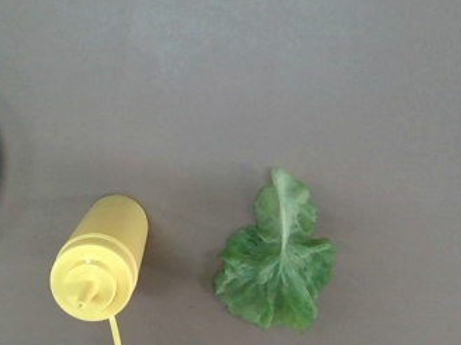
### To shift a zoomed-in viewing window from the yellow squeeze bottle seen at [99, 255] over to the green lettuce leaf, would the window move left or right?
right

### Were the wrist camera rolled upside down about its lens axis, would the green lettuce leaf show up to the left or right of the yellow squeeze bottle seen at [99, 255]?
left

